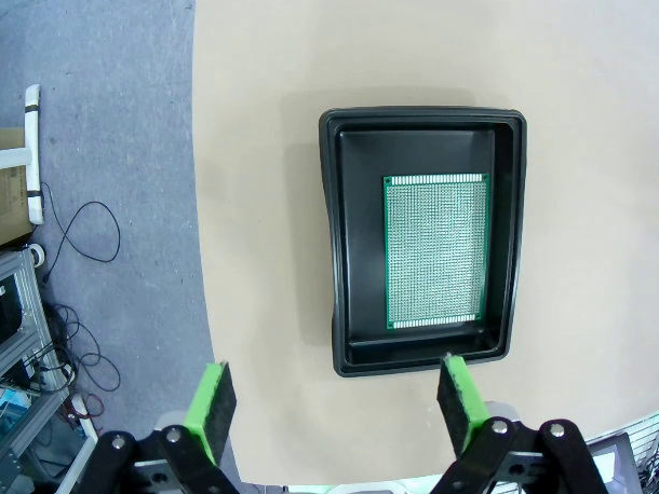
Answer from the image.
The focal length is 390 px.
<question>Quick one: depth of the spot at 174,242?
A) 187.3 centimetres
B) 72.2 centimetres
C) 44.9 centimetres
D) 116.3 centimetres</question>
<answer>D</answer>
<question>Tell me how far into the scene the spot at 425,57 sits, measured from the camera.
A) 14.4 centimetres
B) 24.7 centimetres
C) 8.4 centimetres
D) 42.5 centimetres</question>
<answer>B</answer>
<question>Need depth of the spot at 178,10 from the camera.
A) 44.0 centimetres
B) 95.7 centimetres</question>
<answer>B</answer>
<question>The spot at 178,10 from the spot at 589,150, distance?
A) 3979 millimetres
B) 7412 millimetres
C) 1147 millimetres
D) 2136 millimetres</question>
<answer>C</answer>
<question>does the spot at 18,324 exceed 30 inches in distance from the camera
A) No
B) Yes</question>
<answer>B</answer>
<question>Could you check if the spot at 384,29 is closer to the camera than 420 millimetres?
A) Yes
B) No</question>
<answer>A</answer>
